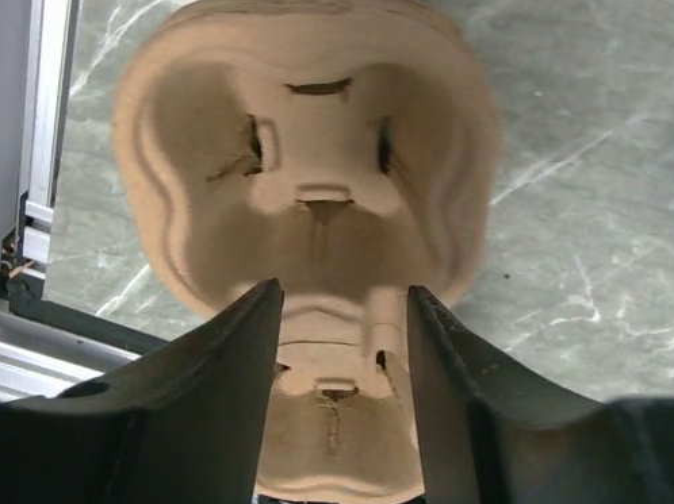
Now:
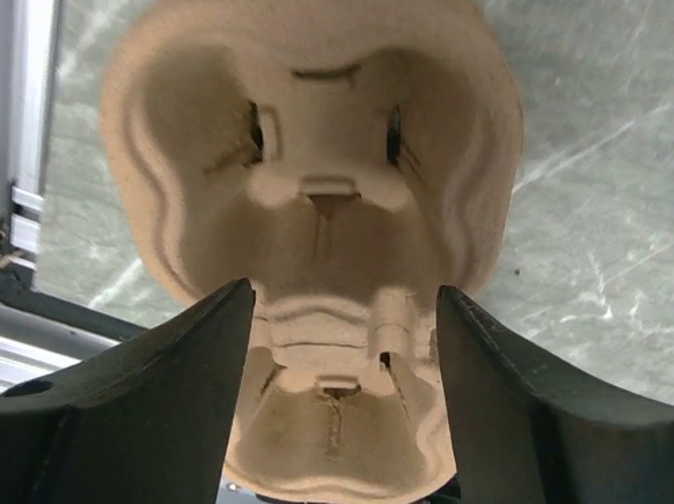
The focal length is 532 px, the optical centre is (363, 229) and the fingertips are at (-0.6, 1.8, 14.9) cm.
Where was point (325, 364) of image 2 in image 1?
[322, 362]
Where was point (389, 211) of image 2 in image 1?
[380, 216]
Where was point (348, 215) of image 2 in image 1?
[342, 220]
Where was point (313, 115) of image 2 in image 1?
[308, 127]
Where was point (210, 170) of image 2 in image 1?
[213, 179]
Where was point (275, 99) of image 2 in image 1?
[273, 112]
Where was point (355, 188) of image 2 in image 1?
[348, 195]
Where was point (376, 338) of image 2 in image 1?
[370, 336]
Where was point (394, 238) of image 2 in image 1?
[385, 241]
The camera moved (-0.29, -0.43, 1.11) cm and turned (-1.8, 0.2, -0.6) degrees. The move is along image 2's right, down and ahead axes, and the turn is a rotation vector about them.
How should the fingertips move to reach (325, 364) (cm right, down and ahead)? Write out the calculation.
Same point in image 1: (322, 362)
Lens distortion: small
Corrected for the turn = (322, 362) rotated by (1.8, -0.2, 0.6) degrees = (319, 344)
Parallax in y = 344 − 364 = -20 px
Pixels from centre = 344 − 229 = 115 px
Depth = (focal length × move down − pixels from centre × move ahead) / parallax = (532 × (-0.43) − 115 × 1.11) / (-20) = (-228.76 − 127.65) / (-20) = -356.41 / (-20) = 17.8 cm
Right of the camera = (x − centre x) × depth / focal length = (325 − 363) × 17.8 / 532 = -1.3 cm
Down from the camera = (y − centre y) × depth / focal length = (364 − 229) × 17.8 / 532 = 4.5 cm
Offset = (right, down, depth) − fingertips = (-1.3, 4.5, 17.8) − (-0.6, 1.8, 14.9) = (-0.7, 2.7, 2.9) cm
Is that point where the fingertips would close? no
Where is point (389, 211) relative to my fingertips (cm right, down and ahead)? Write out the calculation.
Same point in image 1: (380, 216)
Lens distortion: small, but there's too little parallax to triangulate reliably
Depth ≈ 17.9 cm
Right of the camera = (x − centre x) × depth / focal length = (389 − 363) × 17.9 / 532 = 0.9 cm
Down from the camera = (y − centre y) × depth / focal length = (211 − 229) × 17.9 / 532 = -0.6 cm
Offset = (right, down, depth) − fingertips = (0.9, -0.6, 17.9) − (-0.6, 1.8, 14.9) = (1.5, -2.4, 3.0) cm
Is that point where the fingertips would close? no
